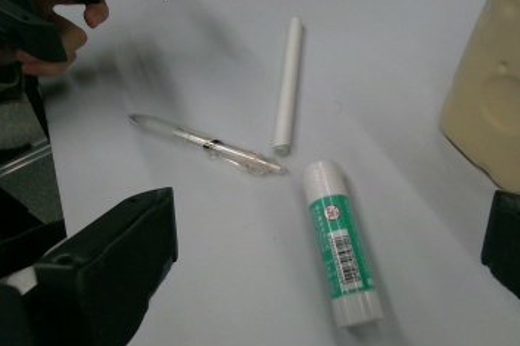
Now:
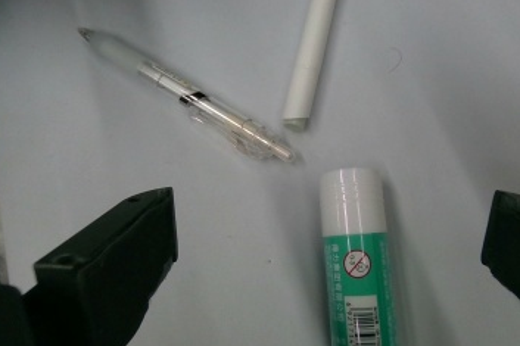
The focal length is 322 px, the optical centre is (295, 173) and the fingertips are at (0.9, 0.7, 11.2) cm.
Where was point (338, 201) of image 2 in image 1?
[313, 180]
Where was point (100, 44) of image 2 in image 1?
[146, 122]
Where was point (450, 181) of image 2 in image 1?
[385, 171]
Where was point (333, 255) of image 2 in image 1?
[316, 212]
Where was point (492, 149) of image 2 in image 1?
[406, 148]
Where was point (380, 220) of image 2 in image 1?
[341, 188]
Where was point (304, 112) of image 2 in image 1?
[286, 141]
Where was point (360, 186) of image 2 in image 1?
[325, 169]
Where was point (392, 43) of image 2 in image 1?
[335, 99]
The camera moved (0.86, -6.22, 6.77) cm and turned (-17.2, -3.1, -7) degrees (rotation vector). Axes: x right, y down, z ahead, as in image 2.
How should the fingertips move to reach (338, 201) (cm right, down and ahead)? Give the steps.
In image 1: (313, 180)
Lens distortion: small
With the camera's turn undone = (313, 180) rotated by (17.2, 3.1, 7) degrees = (337, 84)
Shift in y = 84 − 201 = -117 px
Pixels from centre = 84 − 173 = -89 px
Depth = (focal length × move down − pixels from centre × move ahead) / shift = (322 × (-6.22) − (-89) × 6.77) / (-117) = (-2002.84 − (-602.53)) / (-117) = -1400.31 / (-117) = 12.0 cm
Right of the camera = (x − centre x) × depth / focal length = (338 − 295) × 12.0 / 322 = 1.6 cm
Down from the camera = (y − centre y) × depth / focal length = (201 − 173) × 12.0 / 322 = 1.0 cm
Offset = (right, down, depth) − fingertips = (1.6, 1.0, 12.0) − (0.9, 0.7, 11.2) = (0.7, 0.3, 0.8) cm
Between the fingers? maybe
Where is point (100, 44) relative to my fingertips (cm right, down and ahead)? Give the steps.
In image 1: (146, 122)
Lens distortion: small
With the camera's turn undone = (146, 122) rotated by (17.2, 3.1, 7) degrees = (166, -2)
Shift in x = 166 − 100 = 66 px
Pixels from centre = 166 − 295 = -129 px
Depth = (focal length × move right − pixels from centre × move ahead) / shift = (322 × 0.86 − (-129) × 6.77) / 66 = (276.92 − (-873.33)) / 66 = 1150.25 / 66 = 17.4 cm
Right of the camera ≈ -10.7 cm
Down from the camera ≈ -7.1 cm
Offset = (right, down, depth) − fingertips = (-10.7, -7.1, 17.4) − (0.9, 0.7, 11.2) = (-11.6, -7.8, 6.2) cm
Between the fingers? no
